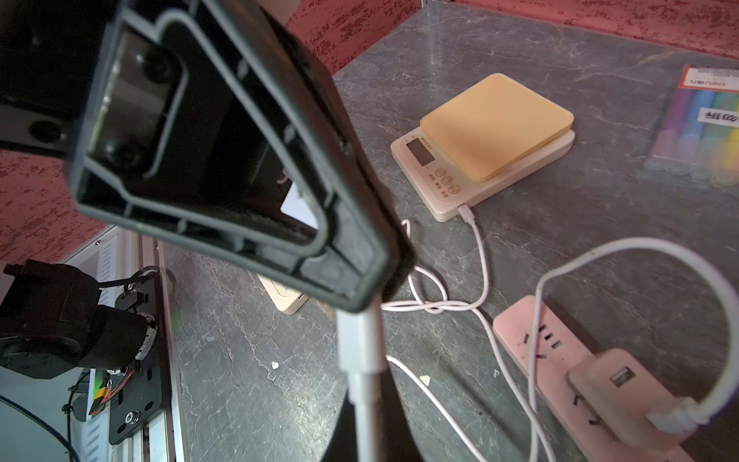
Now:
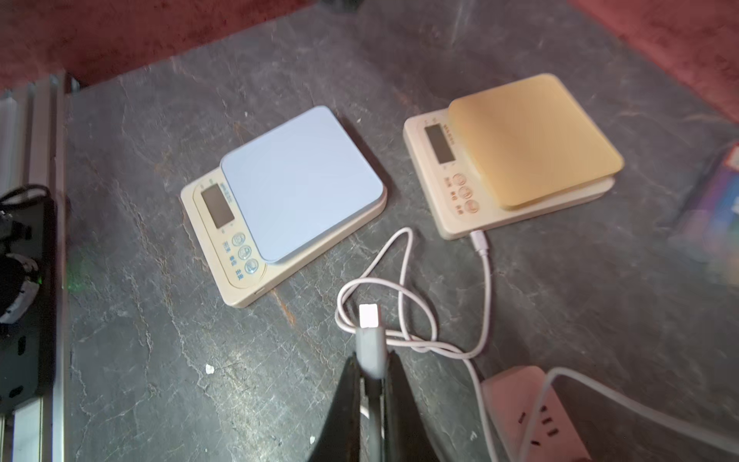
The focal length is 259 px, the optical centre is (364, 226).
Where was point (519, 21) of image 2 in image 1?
[471, 44]
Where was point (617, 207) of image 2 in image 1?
[590, 153]
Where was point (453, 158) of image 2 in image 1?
[432, 159]
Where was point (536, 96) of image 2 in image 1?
[489, 91]
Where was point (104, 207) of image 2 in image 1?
[191, 270]
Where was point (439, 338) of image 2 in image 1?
[449, 299]
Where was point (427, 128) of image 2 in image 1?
[408, 144]
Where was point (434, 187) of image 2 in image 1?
[422, 184]
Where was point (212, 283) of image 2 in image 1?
[268, 302]
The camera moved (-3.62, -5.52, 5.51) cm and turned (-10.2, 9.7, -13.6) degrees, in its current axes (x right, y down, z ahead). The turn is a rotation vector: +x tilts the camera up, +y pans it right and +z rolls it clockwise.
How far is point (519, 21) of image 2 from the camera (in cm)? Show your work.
Same point in image 1: (471, 44)
Lens distortion: small, but non-square pixels can throw off triangulation
Estimated depth: about 37.3 cm
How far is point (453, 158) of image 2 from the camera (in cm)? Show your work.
Same point in image 1: (432, 159)
Lens distortion: small
With the camera's turn undone = (432, 159) rotated by (10.2, -9.7, 13.6) degrees = (409, 124)
Disparity in x = 409 - 453 = -44 px
Pixels from centre = 409 - 364 = 45 px
Depth = (focal length * move right - pixels from centre * move ahead) / disparity = (259 * (-3.62) - 45 * 5.51) / (-44) = (-937.58 - 247.95) / (-44) = -1185.53 / (-44) = 26.9 cm
